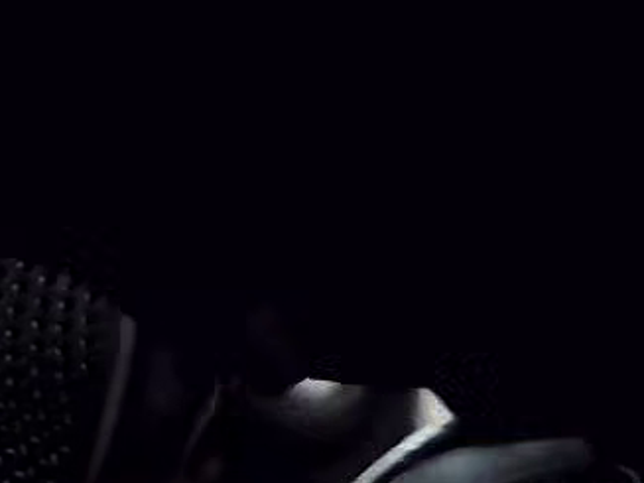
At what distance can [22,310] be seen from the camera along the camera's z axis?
344 mm

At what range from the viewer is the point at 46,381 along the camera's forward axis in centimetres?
37.3

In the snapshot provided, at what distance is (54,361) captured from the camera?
0.371m

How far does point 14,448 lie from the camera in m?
0.364

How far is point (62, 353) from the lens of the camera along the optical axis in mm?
368

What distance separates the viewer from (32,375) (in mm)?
378
